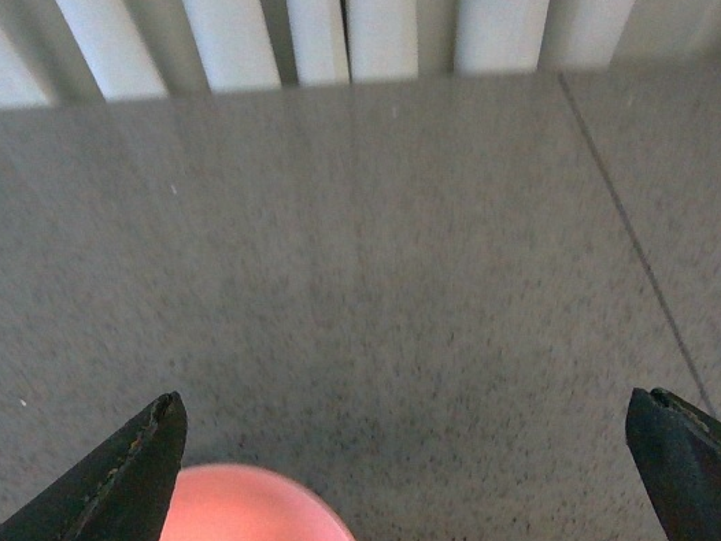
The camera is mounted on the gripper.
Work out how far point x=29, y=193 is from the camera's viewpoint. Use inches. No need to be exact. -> 17 inches
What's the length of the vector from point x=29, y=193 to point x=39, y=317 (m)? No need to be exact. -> 0.13 metres
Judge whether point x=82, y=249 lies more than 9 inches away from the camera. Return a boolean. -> true
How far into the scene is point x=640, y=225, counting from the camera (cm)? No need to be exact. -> 38 centimetres
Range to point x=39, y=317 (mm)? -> 362 millimetres
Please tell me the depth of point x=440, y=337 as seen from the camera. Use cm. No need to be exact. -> 33 centimetres
